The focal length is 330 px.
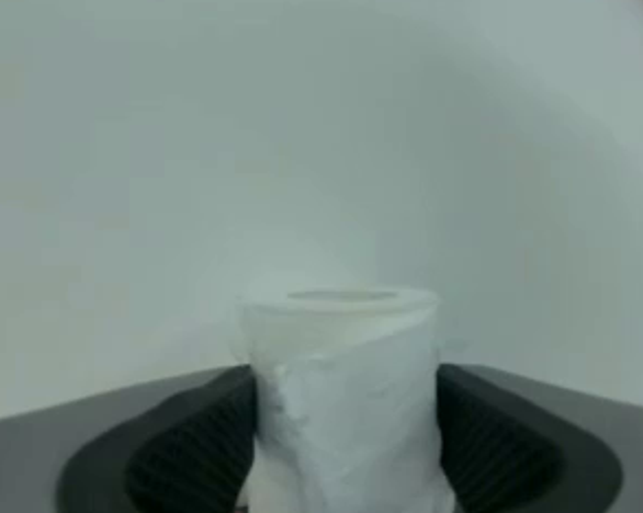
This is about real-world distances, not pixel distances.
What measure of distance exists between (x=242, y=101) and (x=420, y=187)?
100 millimetres

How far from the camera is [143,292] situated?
11.6 centimetres

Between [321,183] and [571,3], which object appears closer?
[321,183]

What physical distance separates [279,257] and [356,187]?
5.0 cm

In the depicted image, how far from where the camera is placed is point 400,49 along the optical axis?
0.169m

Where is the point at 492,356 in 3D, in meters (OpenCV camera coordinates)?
(0.104, 0.064, 0.189)

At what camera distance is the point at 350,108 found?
0.153 m

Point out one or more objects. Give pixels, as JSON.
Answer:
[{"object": "roll", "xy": [347, 465]}]

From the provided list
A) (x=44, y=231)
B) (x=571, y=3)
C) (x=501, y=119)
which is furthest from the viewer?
(x=571, y=3)

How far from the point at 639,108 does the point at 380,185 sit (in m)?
0.617

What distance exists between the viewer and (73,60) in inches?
4.03

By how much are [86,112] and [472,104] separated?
0.712 ft

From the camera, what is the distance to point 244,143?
0.432 ft

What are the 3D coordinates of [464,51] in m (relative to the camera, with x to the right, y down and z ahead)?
(0.101, -0.143, 0.193)

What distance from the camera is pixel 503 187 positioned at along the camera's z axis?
200mm

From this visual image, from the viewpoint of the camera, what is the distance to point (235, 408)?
0.265ft

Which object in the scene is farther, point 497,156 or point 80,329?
point 497,156

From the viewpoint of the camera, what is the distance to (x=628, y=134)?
1.121 feet
